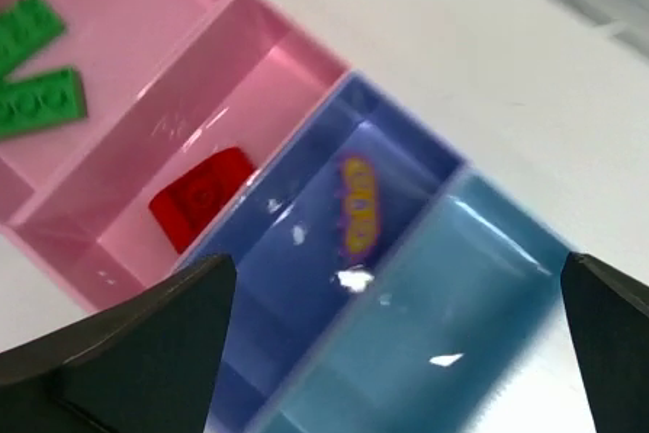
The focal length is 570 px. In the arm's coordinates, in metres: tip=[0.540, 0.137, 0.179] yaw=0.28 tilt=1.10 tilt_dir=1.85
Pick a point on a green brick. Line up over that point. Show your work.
Green brick: pixel (41, 102)
Where the gripper would land: (397, 297)
Error right in the picture ≈ -0.213 m
Error up in the picture ≈ 0.113 m
Picture right, in the arm's axes = (cos(yaw), sin(yaw)) = (cos(0.28), sin(0.28)) = (0.961, 0.276)
Picture up, in the arm's axes = (-sin(yaw), cos(yaw)) = (-0.276, 0.961)
Move = error right · picture right + error up · picture up = -0.213 · (0.961, 0.276) + 0.113 · (-0.276, 0.961) = (-0.236, 0.050) m
New position = tip + move = (0.540, 0.137) + (-0.236, 0.050) = (0.304, 0.187) m
Length of the move = √((-0.236)² + 0.050²) = 0.241 m
Lined up already (within 0.02 m)? 0.241 ≥ 0.02, so no
